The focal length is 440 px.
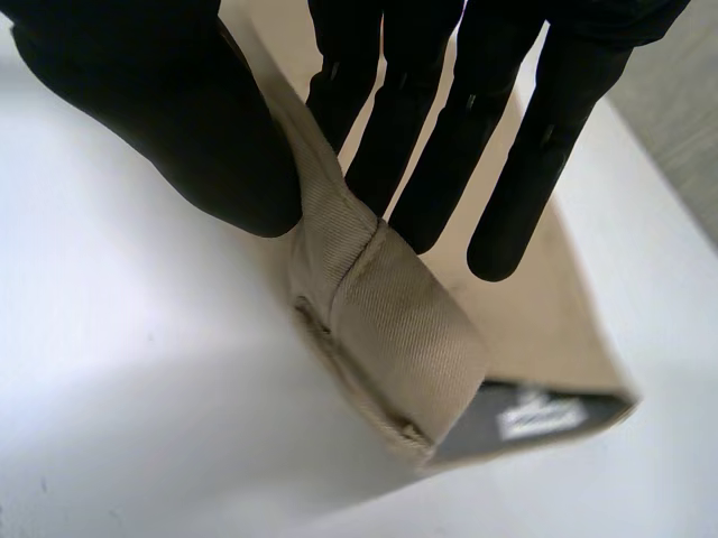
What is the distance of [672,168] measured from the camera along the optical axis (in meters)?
0.610

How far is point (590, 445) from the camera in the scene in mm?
302

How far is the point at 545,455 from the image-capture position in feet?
0.926

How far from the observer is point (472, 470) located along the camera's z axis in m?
0.258
